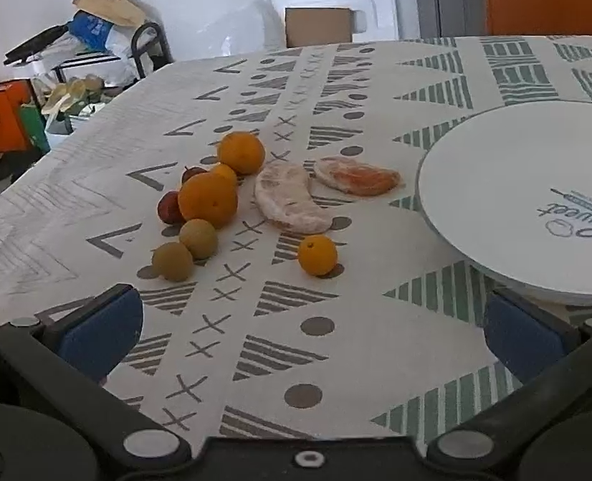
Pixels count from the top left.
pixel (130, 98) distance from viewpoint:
0.65 m
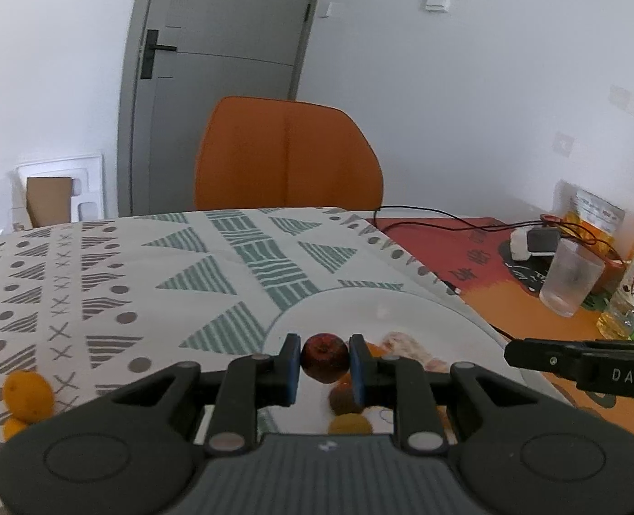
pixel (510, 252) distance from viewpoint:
0.60 m
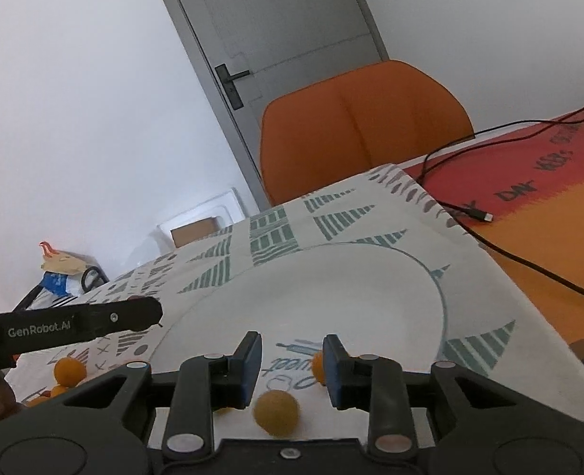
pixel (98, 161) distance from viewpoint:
1.66 m
